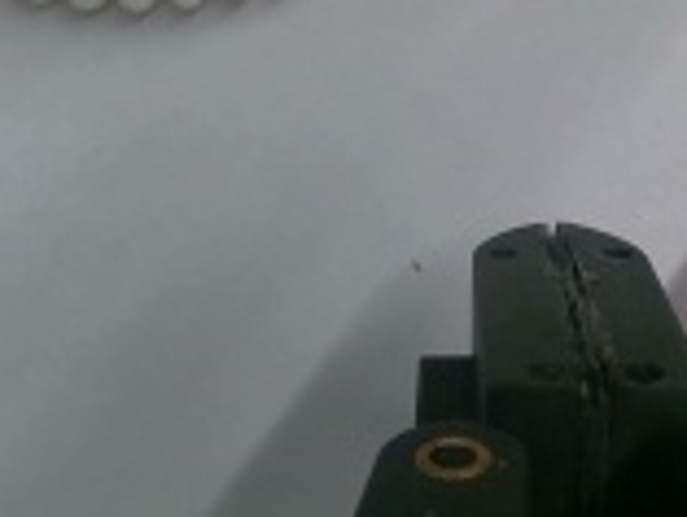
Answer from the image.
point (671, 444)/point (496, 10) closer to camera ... point (671, 444)
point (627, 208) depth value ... 133mm
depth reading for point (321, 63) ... 145mm
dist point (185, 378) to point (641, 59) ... 83mm
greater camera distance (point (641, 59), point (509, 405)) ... point (641, 59)
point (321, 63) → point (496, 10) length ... 29mm
